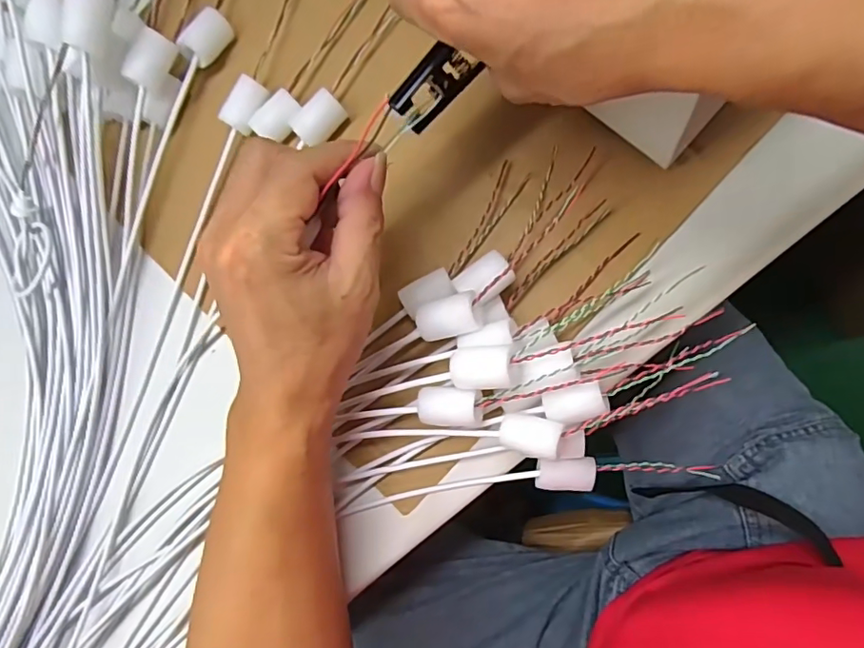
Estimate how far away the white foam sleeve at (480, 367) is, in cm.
28.4
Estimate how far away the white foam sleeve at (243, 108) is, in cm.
35.7
